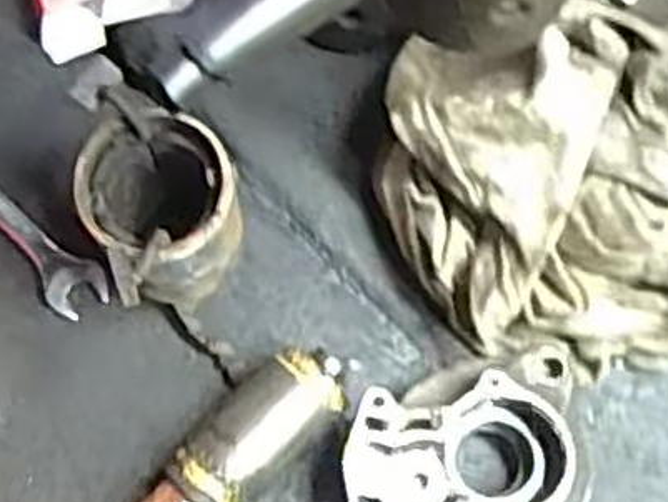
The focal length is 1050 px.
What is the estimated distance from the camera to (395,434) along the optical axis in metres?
0.524

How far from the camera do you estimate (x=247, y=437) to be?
52.6 centimetres

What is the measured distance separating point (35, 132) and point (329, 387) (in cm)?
24.3

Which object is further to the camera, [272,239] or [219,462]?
[272,239]

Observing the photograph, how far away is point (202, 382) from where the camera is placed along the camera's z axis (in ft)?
1.923

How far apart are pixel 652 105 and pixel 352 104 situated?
0.622ft

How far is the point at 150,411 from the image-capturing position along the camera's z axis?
580 mm

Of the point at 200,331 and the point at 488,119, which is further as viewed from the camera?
the point at 200,331

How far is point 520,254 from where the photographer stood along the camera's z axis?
528mm

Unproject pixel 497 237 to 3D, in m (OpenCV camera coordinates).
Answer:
(0.082, -0.006, 0.543)

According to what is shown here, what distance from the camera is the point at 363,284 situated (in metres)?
0.612

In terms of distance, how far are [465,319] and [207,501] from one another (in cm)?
16.6

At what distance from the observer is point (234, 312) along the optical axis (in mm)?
591

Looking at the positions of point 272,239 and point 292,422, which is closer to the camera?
point 292,422

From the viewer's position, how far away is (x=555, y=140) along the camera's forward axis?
510 millimetres

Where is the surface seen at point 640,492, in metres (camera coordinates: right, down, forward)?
(0.167, 0.132, 0.592)

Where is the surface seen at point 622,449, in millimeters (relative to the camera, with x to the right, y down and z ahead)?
(158, 110, 598)

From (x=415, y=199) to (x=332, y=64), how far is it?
12.3 centimetres

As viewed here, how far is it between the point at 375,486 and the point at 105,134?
0.715 feet

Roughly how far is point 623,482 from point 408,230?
0.183 m

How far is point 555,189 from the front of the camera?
0.514 meters
